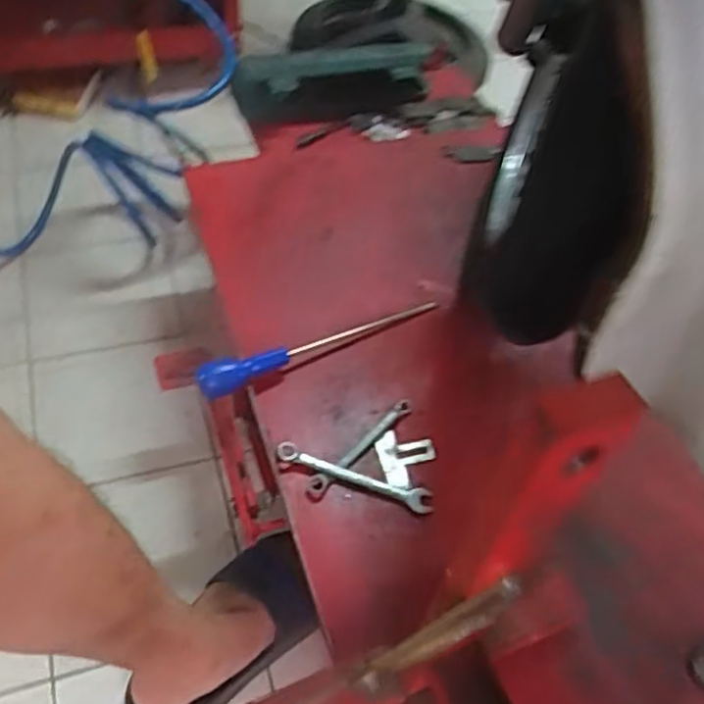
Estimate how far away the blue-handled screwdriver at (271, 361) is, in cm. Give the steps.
Opposite edges: (197, 385), (438, 304)
Real size across the line of sight ≈ 26.1 cm
Apparent size = √((438 - 197)² + (385 - 304)²) = 254 px
Focal length ≈ 710 px
Distance from the camera = focal length × real size / apparent size = 710 × 26.1 / 254 = 73.0 cm
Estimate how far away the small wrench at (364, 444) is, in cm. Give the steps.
Opposite edges: (308, 495), (406, 401)
Real size across the line of sight ≈ 13.0 cm
Apparent size = √((406 - 308)² + (495 - 401)²) = 136 px
Distance from the camera = focal length × real size / apparent size = 710 × 13.0 / 136 = 67.9 cm
